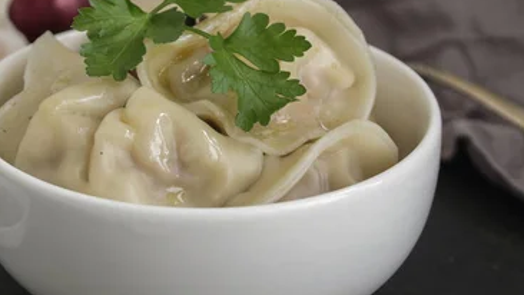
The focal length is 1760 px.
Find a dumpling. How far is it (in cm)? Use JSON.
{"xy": [318, 72], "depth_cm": 46.2}
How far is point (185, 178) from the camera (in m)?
0.440
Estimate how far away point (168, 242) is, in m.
0.411
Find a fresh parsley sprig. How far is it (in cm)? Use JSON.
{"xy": [228, 53], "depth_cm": 44.3}
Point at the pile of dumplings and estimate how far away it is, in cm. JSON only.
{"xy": [196, 121], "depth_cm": 44.1}
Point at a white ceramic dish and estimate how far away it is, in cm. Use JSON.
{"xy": [204, 247], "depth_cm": 41.1}
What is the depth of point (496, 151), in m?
0.549
